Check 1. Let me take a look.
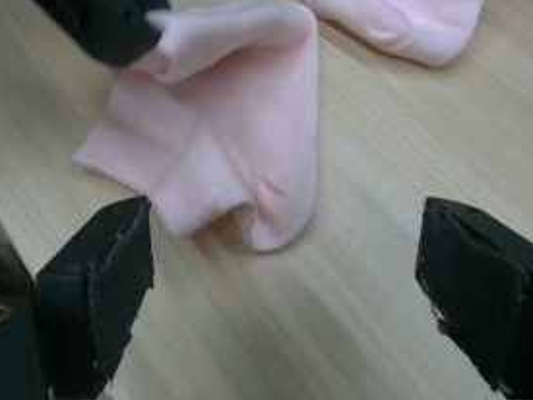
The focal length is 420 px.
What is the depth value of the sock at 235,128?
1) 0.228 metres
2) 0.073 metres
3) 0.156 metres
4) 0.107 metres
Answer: 3)
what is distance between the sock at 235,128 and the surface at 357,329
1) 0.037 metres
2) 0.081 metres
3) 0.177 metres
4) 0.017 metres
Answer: 2)
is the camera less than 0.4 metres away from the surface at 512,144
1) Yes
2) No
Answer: 1)
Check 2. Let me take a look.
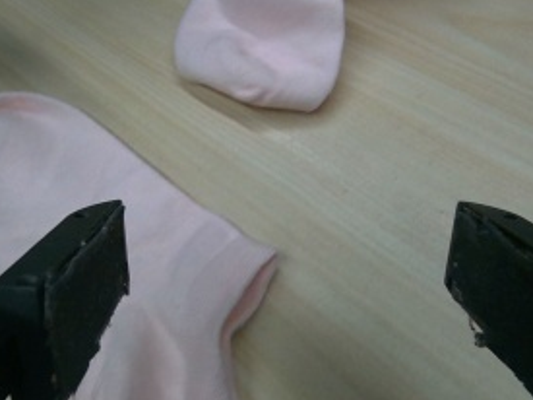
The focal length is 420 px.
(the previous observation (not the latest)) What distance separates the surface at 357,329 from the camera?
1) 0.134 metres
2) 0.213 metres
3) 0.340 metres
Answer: 1)
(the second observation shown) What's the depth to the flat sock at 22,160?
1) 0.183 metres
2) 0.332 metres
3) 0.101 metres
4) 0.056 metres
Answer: 1)
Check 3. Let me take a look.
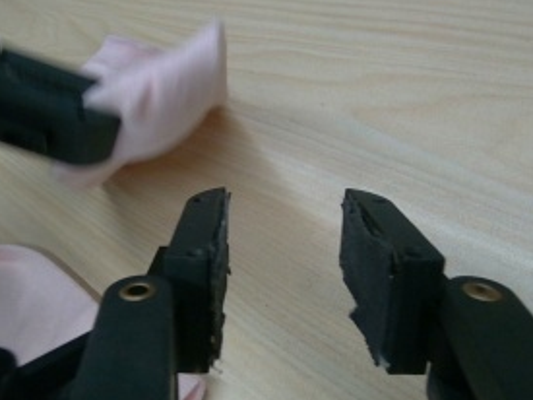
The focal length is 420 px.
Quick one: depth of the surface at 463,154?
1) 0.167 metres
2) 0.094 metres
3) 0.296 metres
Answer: 1)
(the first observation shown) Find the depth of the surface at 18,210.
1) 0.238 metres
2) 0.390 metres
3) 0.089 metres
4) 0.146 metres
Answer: 4)
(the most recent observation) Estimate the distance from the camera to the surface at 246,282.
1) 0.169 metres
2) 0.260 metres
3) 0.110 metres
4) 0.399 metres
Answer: 1)
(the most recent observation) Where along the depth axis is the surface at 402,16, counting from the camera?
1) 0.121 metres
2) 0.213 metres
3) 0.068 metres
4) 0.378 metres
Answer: 2)
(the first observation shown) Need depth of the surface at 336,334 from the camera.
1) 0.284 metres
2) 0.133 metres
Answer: 2)
